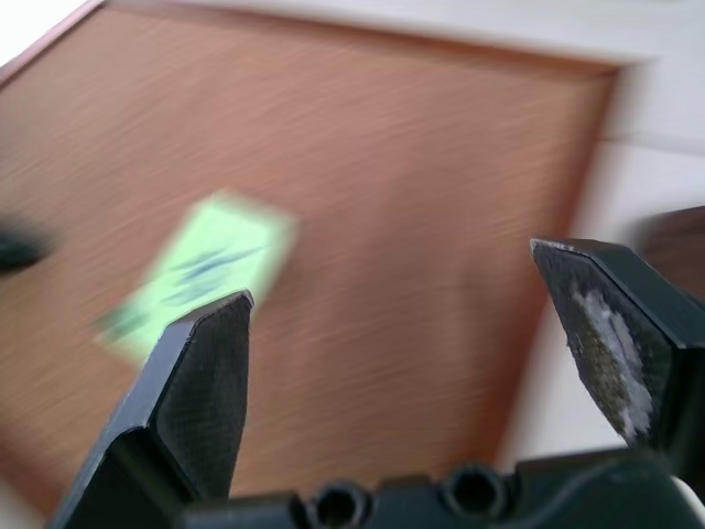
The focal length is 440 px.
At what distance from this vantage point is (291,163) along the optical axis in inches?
8.54

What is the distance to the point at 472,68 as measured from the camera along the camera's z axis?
0.24 metres

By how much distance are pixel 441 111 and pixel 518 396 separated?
146 millimetres

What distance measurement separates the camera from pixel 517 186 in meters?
0.20

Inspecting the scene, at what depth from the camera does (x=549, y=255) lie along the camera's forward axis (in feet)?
0.32

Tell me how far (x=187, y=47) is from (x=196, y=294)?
0.601 feet

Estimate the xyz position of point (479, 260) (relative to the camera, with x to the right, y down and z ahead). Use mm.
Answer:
(55, -1, 181)

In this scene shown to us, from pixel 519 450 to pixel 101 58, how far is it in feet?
1.07

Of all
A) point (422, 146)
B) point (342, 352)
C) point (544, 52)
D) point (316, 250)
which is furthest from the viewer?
point (544, 52)

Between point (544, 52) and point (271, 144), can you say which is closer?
point (271, 144)

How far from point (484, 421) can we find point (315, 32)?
0.25 meters

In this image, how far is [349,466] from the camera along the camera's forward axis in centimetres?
14.7

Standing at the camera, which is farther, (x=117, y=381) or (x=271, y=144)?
(x=271, y=144)

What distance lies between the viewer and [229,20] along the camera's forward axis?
0.29 m

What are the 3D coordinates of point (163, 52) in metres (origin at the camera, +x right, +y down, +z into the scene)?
(-0.119, -0.137, 0.277)

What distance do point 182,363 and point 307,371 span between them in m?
0.10

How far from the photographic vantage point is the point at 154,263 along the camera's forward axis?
0.637 ft

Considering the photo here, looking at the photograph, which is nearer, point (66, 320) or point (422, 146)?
point (66, 320)

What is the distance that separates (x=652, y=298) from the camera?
0.07 meters

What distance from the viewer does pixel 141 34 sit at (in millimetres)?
292

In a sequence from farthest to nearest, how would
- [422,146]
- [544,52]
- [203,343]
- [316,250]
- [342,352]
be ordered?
[544,52]
[422,146]
[316,250]
[342,352]
[203,343]

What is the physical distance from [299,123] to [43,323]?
0.15 metres

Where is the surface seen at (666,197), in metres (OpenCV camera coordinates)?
(0.146, -0.030, 0.196)
